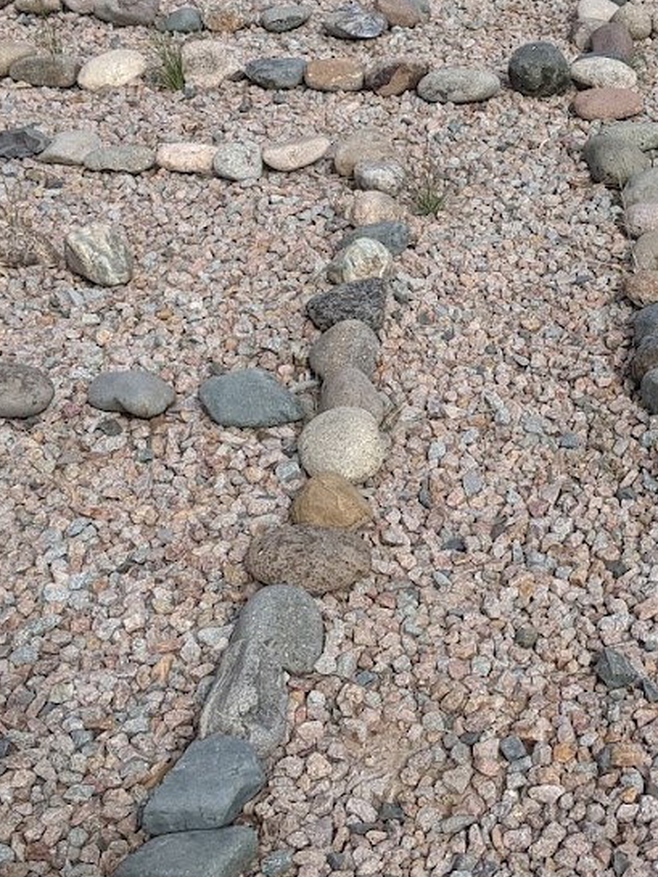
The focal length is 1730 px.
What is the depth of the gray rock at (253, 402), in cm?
443.0
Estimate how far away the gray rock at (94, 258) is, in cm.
509.4
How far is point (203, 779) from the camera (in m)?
3.160
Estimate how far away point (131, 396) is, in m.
4.410
